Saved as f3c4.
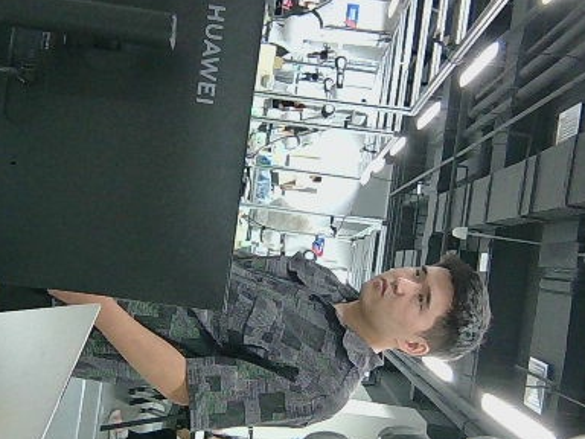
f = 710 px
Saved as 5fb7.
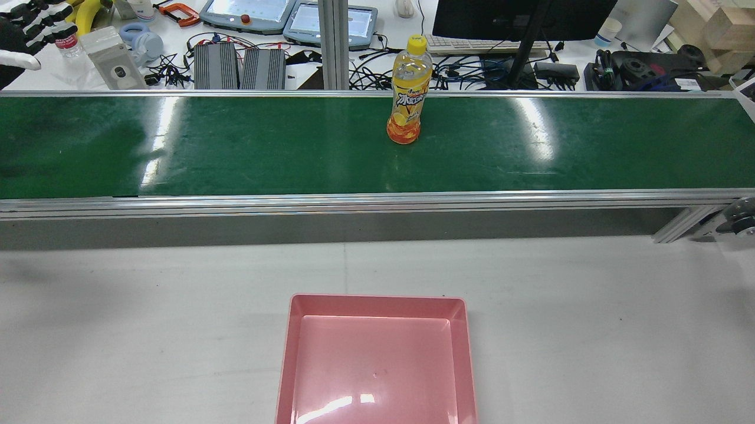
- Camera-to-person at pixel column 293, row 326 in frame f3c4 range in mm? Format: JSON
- {"result_mm": 1202}
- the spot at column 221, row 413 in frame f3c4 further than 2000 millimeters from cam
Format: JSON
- {"result": false}
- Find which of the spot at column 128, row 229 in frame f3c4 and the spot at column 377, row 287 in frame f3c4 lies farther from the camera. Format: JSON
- {"result": "spot at column 377, row 287 in frame f3c4"}
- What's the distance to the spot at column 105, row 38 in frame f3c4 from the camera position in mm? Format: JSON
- {"result_mm": 713}
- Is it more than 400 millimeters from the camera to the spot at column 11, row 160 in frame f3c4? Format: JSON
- {"result": true}
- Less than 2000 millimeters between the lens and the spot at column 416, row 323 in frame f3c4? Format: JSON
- {"result": true}
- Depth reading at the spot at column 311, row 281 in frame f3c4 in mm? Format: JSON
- {"result_mm": 1314}
